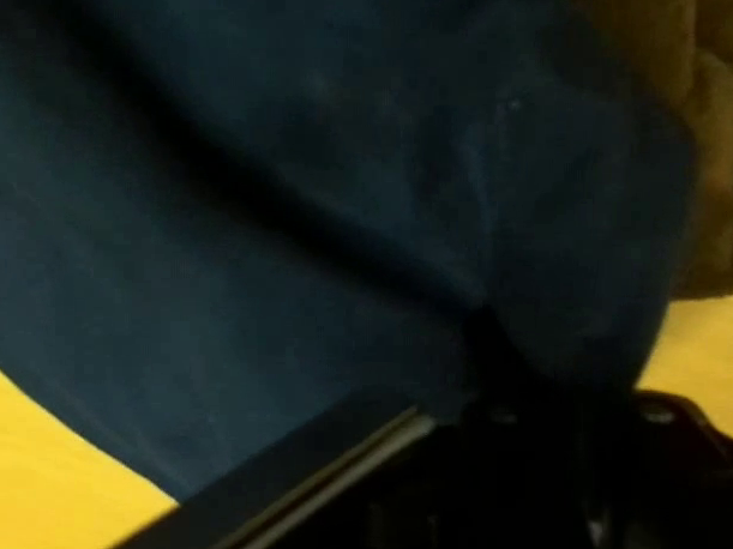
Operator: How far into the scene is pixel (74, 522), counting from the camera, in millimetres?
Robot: Estimated at 376 mm.
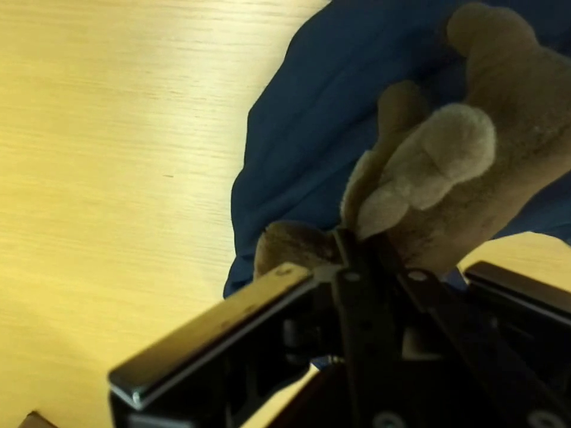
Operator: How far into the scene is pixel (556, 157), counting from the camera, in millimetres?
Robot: Estimated at 144 mm.
